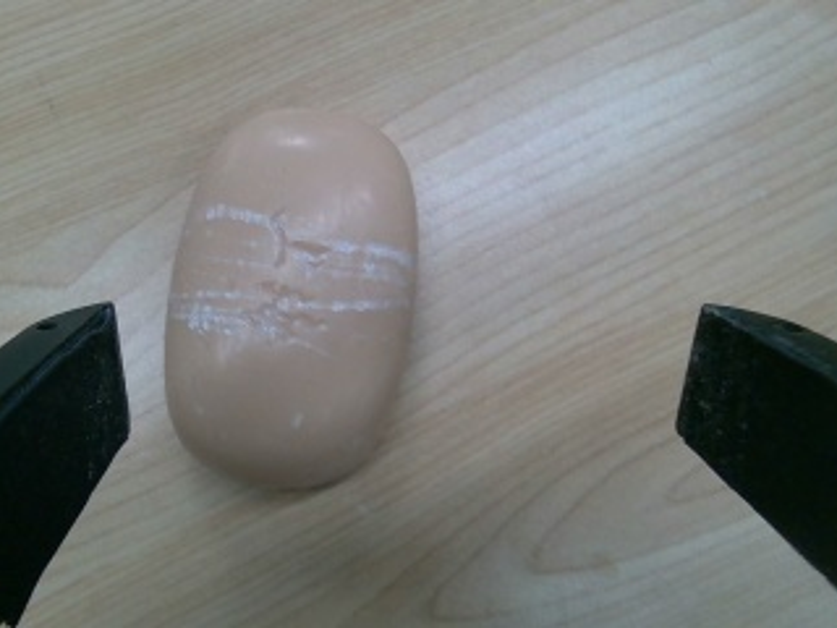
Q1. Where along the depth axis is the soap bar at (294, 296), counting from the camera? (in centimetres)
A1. Maybe 12.6 cm.

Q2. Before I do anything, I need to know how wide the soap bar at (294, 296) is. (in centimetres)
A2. I'd put it at 5.6 cm.

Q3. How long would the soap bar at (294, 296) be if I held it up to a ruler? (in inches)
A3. Roughly 3.6 in.

